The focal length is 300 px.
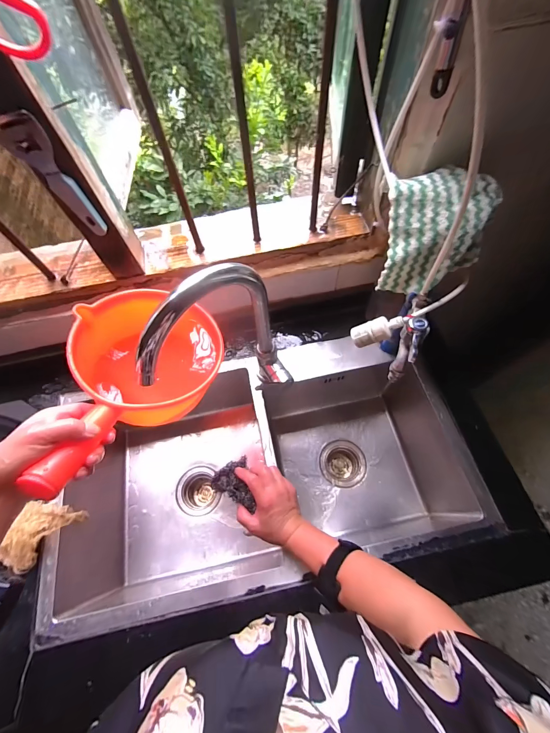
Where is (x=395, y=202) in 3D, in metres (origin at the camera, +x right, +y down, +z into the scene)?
(0.156, -0.212, 0.386)

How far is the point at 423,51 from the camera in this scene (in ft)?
1.09

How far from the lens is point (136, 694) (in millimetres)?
215

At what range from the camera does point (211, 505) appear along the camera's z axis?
69.7 cm

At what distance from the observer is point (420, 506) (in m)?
0.66

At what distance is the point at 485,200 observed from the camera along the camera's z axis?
1.216 ft

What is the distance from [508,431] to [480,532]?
0.92 m

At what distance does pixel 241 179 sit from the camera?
2218mm

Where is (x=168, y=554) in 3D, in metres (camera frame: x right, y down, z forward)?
(-0.233, 0.412, 0.654)

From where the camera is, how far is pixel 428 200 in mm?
377

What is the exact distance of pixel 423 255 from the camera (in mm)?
397

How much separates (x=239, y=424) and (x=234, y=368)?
0.21 metres

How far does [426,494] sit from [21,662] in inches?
29.34

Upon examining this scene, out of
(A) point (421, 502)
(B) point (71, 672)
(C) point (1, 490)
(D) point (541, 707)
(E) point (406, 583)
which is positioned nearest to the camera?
(D) point (541, 707)

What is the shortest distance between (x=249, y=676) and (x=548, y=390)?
5.014ft

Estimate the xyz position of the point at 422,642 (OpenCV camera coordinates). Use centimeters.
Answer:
(13.5, 25.3, 27.4)

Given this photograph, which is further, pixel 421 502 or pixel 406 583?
pixel 421 502

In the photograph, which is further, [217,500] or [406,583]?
[217,500]

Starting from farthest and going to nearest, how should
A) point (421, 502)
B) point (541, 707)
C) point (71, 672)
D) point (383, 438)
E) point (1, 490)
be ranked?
point (383, 438) → point (421, 502) → point (71, 672) → point (1, 490) → point (541, 707)

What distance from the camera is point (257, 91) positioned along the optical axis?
2.06 metres

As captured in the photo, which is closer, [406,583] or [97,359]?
[406,583]

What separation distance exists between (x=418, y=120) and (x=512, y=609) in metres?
1.37

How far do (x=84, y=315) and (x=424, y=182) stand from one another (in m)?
0.47
